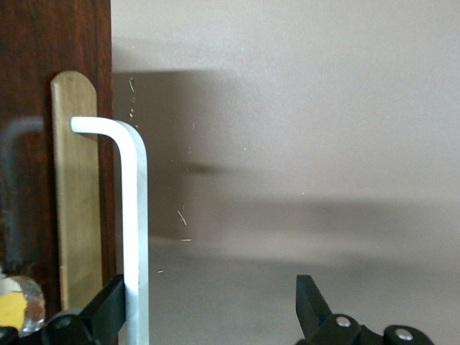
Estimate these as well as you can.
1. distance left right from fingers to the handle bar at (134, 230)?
About 0.036 metres to the left.
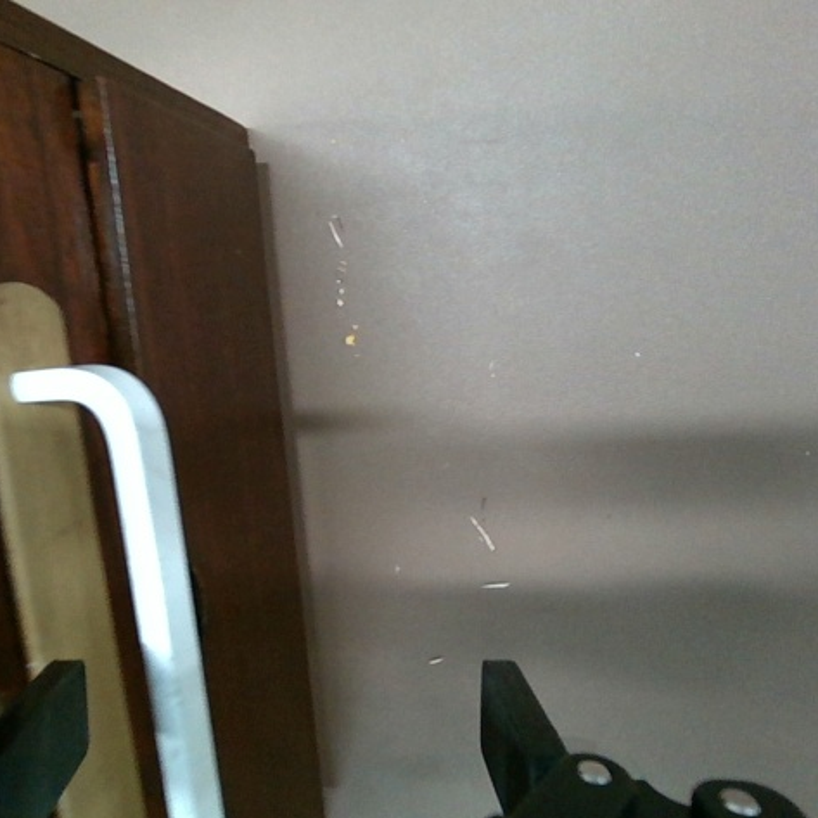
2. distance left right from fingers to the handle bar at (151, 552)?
About 0.030 metres to the left.
